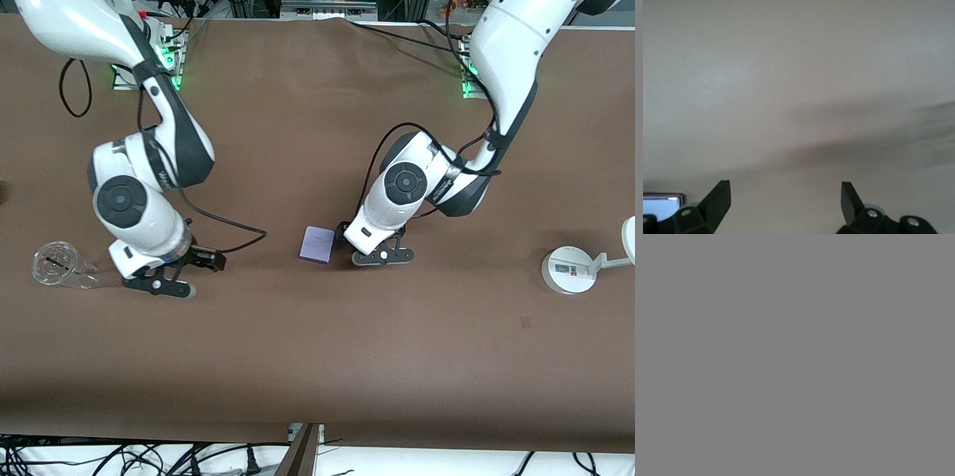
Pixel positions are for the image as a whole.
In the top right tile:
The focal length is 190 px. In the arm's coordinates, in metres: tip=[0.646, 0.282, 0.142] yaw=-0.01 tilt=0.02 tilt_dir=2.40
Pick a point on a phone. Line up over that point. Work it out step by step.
Phone: pixel (663, 204)
Spot straight below the gripper: (793, 145)
Error right in the picture ≈ -0.217 m
Error up in the picture ≈ -0.095 m
Picture right, in the arm's axes = (cos(yaw), sin(yaw)) = (cos(-0.01), sin(-0.01)) = (1.000, -0.010)
Picture up, in the arm's axes = (-sin(yaw), cos(yaw)) = (0.010, 1.000)
Move = error right · picture right + error up · picture up = -0.217 · (1.000, -0.010) + (-0.095) · (0.010, 1.000) = (-0.218, -0.093) m
Goal = tip + move = (0.646, 0.282) + (-0.218, -0.093) = (0.428, 0.189) m
Length of the move = √((-0.218)² + (-0.093)²) = 0.237 m
Lined up before the move (within 0.02 m)? 0.237 ≥ 0.02, so no
